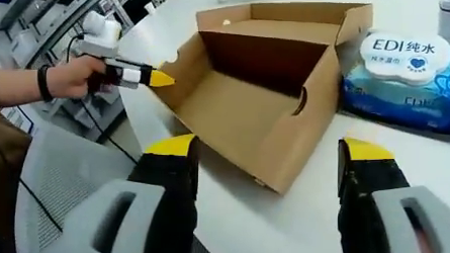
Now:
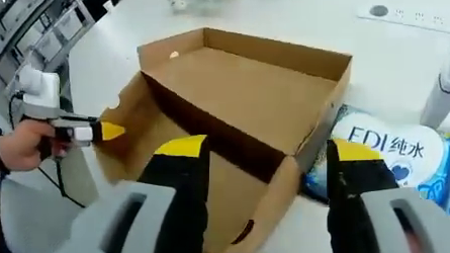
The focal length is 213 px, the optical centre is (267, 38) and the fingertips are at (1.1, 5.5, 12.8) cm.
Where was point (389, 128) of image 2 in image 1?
[405, 37]
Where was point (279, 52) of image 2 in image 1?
[314, 11]
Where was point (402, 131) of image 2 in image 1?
[416, 38]
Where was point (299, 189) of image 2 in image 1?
[338, 104]
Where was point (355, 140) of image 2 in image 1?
[378, 47]
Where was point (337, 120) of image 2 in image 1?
[364, 38]
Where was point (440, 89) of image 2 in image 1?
[441, 10]
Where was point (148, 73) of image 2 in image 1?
[206, 30]
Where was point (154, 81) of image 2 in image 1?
[213, 34]
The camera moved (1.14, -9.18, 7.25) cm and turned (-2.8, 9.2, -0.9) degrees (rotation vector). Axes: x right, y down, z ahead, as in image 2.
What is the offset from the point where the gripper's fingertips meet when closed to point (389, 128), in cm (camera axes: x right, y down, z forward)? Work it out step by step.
In image 1: (405, 37)
Lens distortion: too large to triangulate
Depth by eye ≈ 16.1 cm
Right of the camera ≈ 11.3 cm
Down from the camera ≈ 8.2 cm
From the fingertips = (right, down, depth) - fingertips = (11.3, 8.2, 16.1) - (1.1, 5.5, 12.8) = (10.2, 2.7, 3.3) cm
Would closing now pinch that exact spot? no
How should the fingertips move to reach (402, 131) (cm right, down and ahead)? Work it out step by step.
In image 1: (416, 38)
Lens distortion: too large to triangulate
Depth by eye ≈ 15.1 cm
Right of the camera ≈ 12.2 cm
Down from the camera ≈ 8.3 cm
From the fingertips = (right, down, depth) - fingertips = (12.2, 8.3, 15.1) - (1.1, 5.5, 12.8) = (11.1, 2.8, 2.3) cm
Would closing now pinch that exact spot? no
